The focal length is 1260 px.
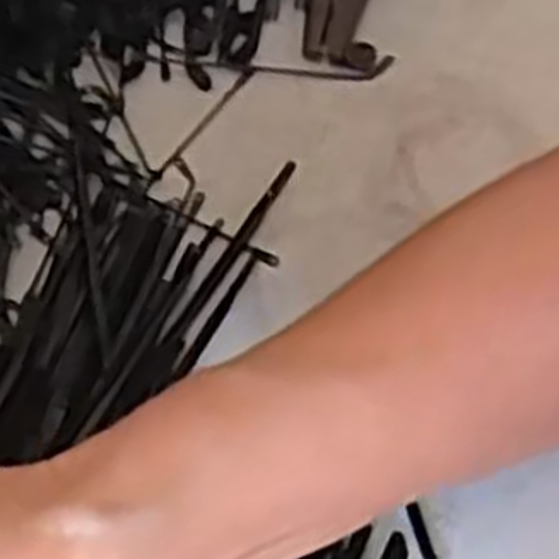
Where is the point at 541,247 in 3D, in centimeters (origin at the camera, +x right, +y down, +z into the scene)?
(6.0, -0.8, 29.8)

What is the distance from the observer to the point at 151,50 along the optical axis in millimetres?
418

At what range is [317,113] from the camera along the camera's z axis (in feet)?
1.335

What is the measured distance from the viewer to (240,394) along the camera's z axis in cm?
26.9

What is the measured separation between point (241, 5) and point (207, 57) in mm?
26

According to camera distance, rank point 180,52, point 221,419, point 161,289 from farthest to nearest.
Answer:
point 180,52, point 161,289, point 221,419

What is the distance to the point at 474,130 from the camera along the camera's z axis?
405mm

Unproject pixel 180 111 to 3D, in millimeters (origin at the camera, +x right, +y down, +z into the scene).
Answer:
(-32, -54, 406)

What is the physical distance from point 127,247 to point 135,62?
6.8cm

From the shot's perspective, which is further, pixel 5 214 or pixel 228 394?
pixel 5 214

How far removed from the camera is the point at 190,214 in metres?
0.389

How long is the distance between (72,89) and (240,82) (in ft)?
0.182

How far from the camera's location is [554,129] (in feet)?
1.341

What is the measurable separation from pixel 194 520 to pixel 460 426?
68 mm

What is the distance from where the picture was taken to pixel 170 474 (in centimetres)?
25.8

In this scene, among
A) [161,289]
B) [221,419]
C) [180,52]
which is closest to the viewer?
[221,419]

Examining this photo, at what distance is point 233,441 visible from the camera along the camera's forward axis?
26.5 cm

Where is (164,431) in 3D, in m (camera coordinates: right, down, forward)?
(-0.024, 0.031, 0.263)

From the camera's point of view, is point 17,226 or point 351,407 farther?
point 17,226

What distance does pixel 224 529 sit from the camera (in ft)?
0.881

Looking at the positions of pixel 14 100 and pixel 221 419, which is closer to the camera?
pixel 221 419

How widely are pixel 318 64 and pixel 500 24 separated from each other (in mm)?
63

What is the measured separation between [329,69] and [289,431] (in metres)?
0.176
